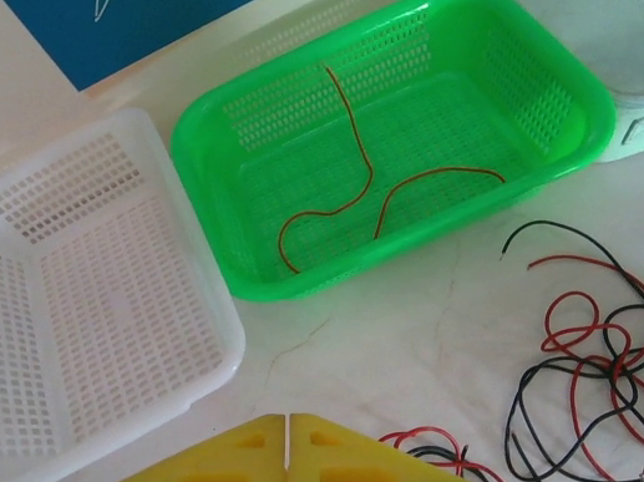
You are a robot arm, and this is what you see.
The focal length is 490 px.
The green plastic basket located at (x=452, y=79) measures 367 mm across.
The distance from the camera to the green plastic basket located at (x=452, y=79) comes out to 570 mm.
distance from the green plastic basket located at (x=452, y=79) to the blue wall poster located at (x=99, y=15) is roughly 394 mm
